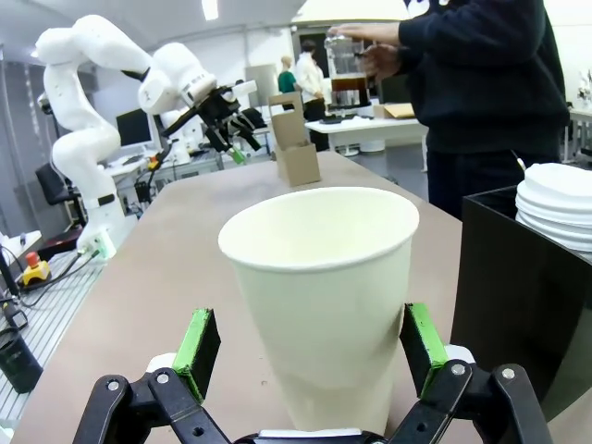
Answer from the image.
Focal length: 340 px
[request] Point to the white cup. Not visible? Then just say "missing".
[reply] (324, 278)
